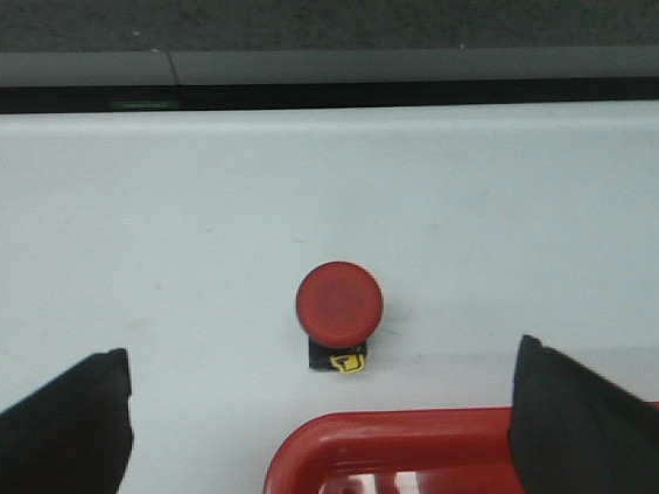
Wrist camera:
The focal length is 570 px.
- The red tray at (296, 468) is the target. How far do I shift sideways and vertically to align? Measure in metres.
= 0.008 left; 0.104 down
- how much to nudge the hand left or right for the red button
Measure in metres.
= 0.011 right
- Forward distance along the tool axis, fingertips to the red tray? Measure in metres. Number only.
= 0.108
